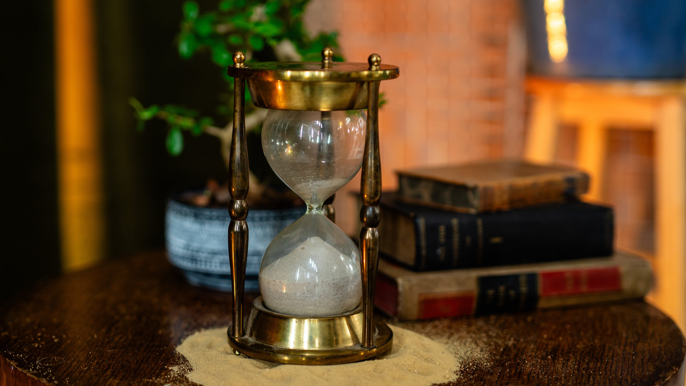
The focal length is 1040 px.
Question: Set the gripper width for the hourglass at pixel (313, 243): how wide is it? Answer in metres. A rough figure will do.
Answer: 0.12 m.

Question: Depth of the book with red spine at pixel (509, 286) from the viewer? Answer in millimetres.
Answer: 980 mm.

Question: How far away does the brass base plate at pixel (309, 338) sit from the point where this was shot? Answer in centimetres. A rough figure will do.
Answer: 82 cm.

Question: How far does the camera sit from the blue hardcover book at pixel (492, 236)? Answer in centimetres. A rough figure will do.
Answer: 99 cm.

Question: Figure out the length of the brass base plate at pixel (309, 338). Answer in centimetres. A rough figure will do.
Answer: 13 cm.

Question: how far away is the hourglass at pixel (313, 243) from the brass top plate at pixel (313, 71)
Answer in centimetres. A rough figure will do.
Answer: 14 cm.

